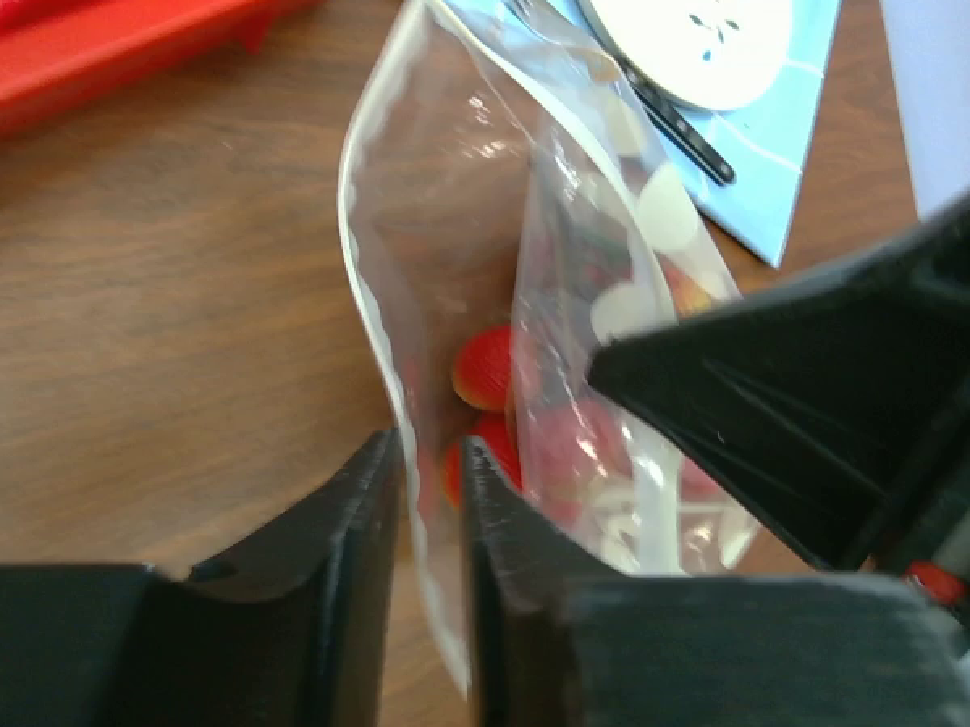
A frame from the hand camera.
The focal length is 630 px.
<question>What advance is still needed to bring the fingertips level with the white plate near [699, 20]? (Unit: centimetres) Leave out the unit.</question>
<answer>33.5</answer>
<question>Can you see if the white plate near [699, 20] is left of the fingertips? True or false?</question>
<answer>False</answer>
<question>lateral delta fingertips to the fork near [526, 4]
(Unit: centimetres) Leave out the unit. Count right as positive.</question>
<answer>+4.3</answer>
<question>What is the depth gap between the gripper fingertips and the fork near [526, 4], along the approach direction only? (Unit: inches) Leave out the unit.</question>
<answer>10.8</answer>
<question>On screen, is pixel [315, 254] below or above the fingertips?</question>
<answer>Above</answer>
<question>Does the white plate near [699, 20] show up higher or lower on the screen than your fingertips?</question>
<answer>Higher</answer>
